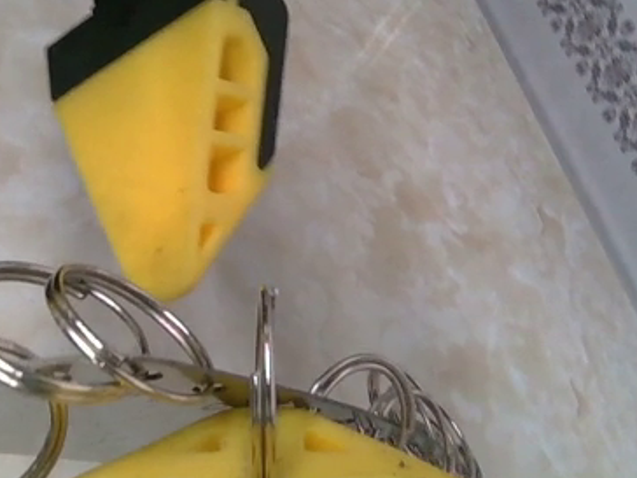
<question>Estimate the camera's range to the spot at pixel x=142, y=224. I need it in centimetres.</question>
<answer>14.4</answer>
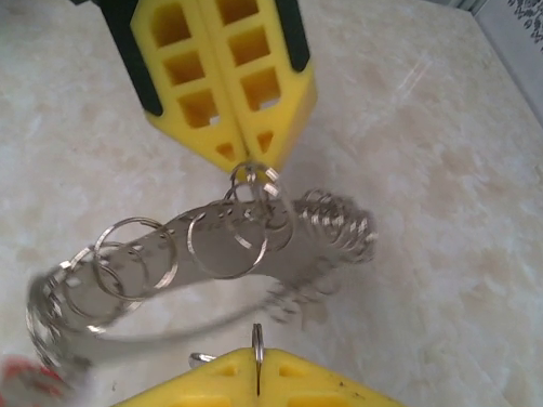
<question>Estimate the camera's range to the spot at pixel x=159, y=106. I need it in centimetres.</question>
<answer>12.2</answer>
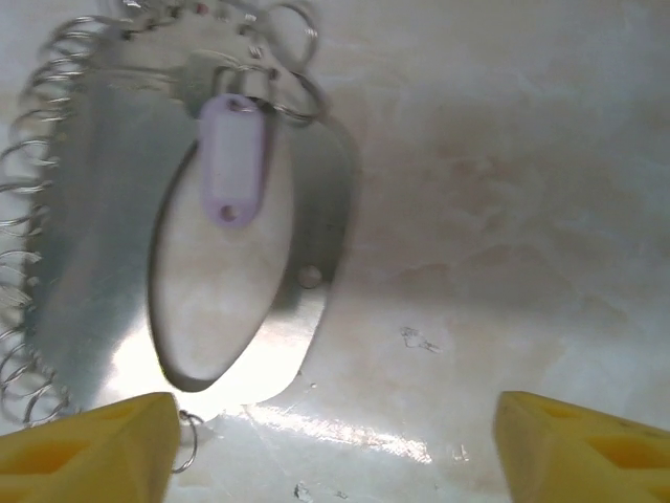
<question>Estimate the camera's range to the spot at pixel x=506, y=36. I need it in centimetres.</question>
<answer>15.1</answer>
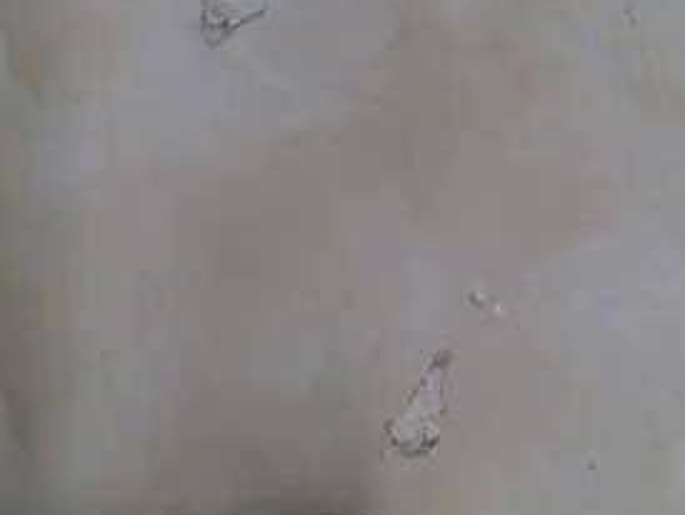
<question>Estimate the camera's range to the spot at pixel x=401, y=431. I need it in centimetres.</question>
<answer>10.8</answer>
